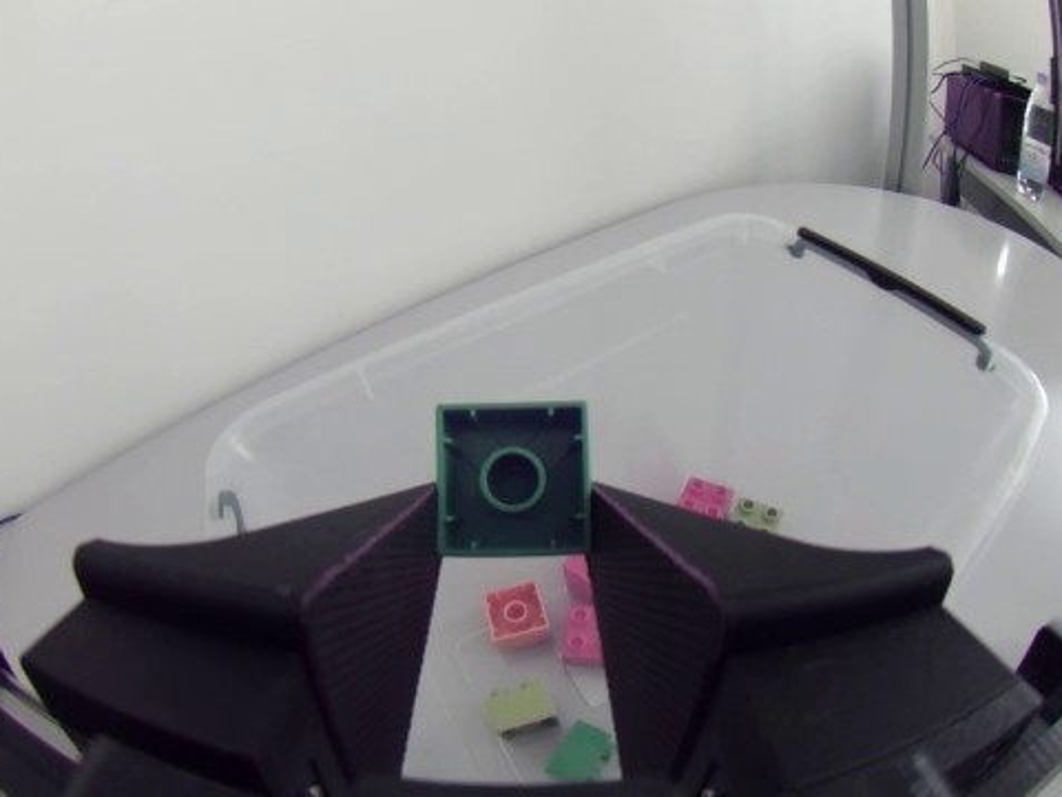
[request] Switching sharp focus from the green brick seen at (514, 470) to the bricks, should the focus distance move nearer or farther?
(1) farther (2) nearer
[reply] 1
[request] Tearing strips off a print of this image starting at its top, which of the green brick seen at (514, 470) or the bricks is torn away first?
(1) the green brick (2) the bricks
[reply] 1
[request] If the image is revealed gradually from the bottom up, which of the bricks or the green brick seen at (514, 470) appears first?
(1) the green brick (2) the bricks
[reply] 2
